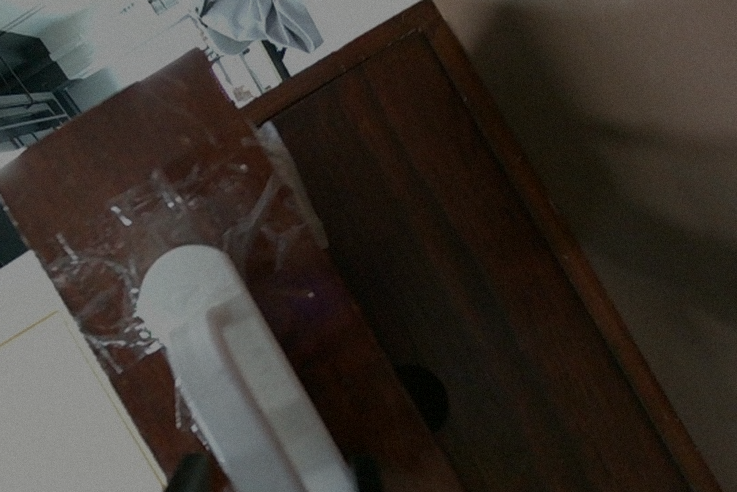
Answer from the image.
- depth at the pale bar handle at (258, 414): 13.9 centimetres
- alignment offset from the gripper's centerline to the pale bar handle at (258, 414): 0.1 centimetres to the left, then 2.2 centimetres up
